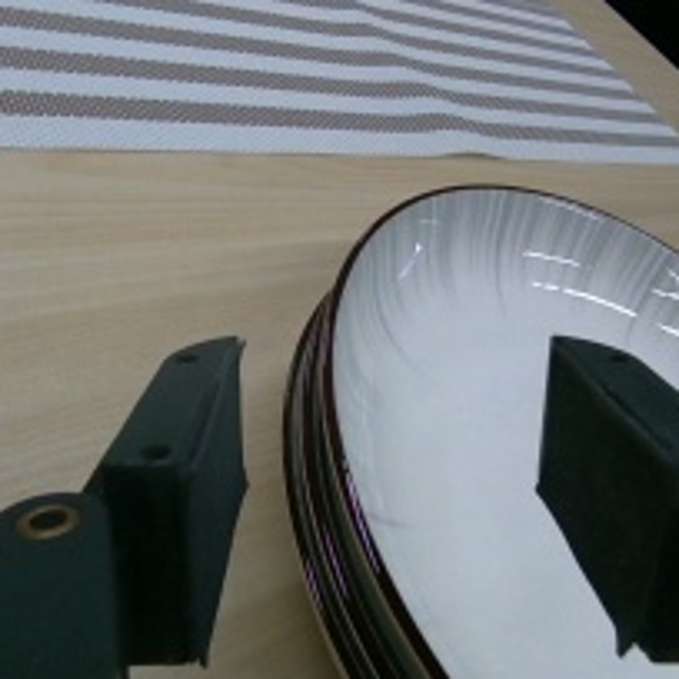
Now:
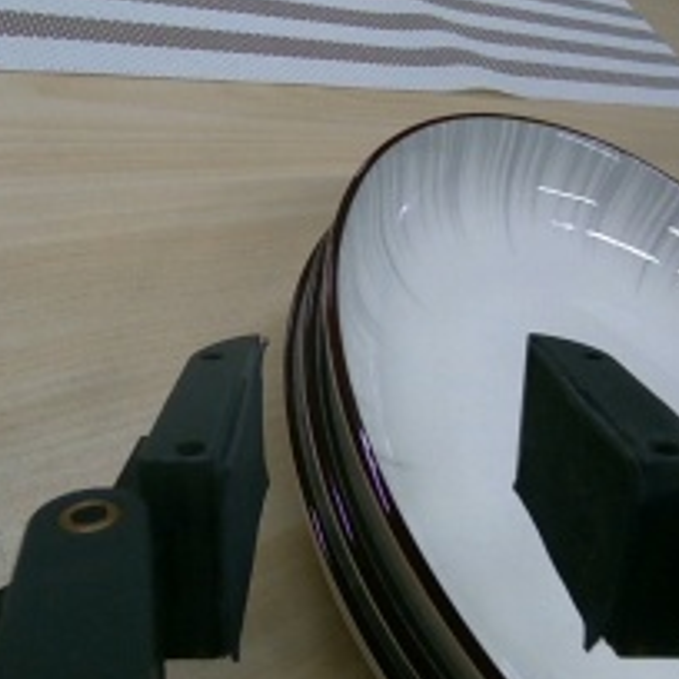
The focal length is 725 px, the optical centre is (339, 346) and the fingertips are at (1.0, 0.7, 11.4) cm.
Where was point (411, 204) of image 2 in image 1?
[405, 271]
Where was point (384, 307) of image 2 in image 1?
[378, 371]
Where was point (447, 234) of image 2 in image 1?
[440, 298]
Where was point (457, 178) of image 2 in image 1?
[449, 245]
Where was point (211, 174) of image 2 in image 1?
[212, 243]
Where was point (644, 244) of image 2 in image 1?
[629, 302]
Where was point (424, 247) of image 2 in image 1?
[417, 312]
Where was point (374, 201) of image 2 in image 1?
[371, 268]
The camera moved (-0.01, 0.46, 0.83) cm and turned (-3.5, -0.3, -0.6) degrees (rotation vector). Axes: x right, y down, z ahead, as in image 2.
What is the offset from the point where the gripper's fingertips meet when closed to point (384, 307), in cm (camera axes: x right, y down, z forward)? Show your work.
Match in image 1: (378, 371)
Lens distortion: small
Corrected for the turn = (378, 371) rotated by (3.5, 0.3, 0.6) degrees = (382, 327)
Parallax in y = 327 - 307 = 20 px
Pixels from centre = 327 - 346 = -19 px
Depth = (focal length * move down - pixels from centre * move ahead) / parallax = (725 * 0.46 - (-19) * 0.83) / 20 = (333.5 - (-15.77)) / 20 = 349.27 / 20 = 17.5 cm
Right of the camera = (x - centre x) * depth / focal length = (384 - 339) * 17.5 / 725 = 1.1 cm
Down from the camera = (y - centre y) * depth / focal length = (307 - 346) * 17.5 / 725 = -0.9 cm
Offset = (right, down, depth) - fingertips = (1.1, -0.9, 17.5) - (1.0, 0.7, 11.4) = (0.1, -1.6, 6.1) cm
Is that point where the fingertips would close? no
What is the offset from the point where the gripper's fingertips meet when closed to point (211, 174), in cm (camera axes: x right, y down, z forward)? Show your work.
Match in image 1: (212, 243)
Lens distortion: small
Corrected for the turn = (212, 243) rotated by (3.5, 0.3, 0.6) degrees = (216, 196)
Parallax in y = 196 - 174 = 22 px
Pixels from centre = 196 - 346 = -150 px
Depth = (focal length * move down - pixels from centre * move ahead) / parallax = (725 * 0.46 - (-150) * 0.83) / 22 = (333.5 - (-124.5)) / 22 = 458 / 22 = 20.8 cm
Right of the camera = (x - centre x) * depth / focal length = (211 - 339) * 20.8 / 725 = -3.7 cm
Down from the camera = (y - centre y) * depth / focal length = (174 - 346) * 20.8 / 725 = -4.9 cm
Offset = (right, down, depth) - fingertips = (-3.7, -4.9, 20.8) - (1.0, 0.7, 11.4) = (-4.7, -5.6, 9.4) cm
Is that point where the fingertips would close? no
